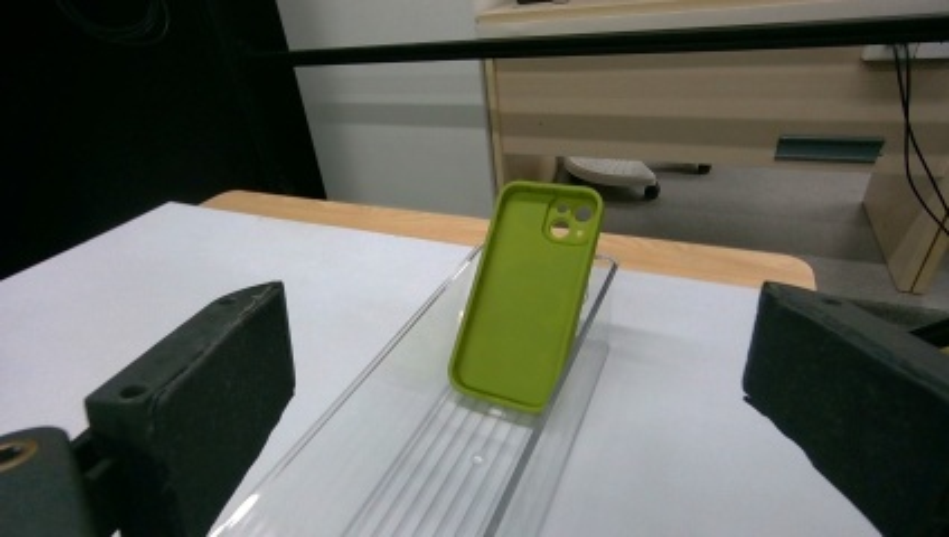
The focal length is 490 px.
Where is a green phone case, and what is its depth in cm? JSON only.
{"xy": [524, 300], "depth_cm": 32.7}
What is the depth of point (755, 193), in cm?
188.4
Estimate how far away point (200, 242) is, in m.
0.580
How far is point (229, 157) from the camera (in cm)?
158.0
